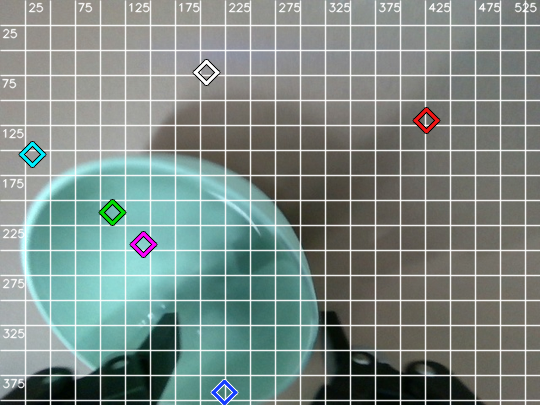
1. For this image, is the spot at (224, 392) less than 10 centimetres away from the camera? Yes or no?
no
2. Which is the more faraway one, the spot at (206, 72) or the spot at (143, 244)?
the spot at (143, 244)
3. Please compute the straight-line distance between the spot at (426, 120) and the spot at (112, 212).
~15.5 centimetres
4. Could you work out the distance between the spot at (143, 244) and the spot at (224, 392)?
~9.0 centimetres
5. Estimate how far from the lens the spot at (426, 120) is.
~14.5 centimetres
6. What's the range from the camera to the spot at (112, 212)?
~16.2 centimetres
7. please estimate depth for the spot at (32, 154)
~18.5 centimetres
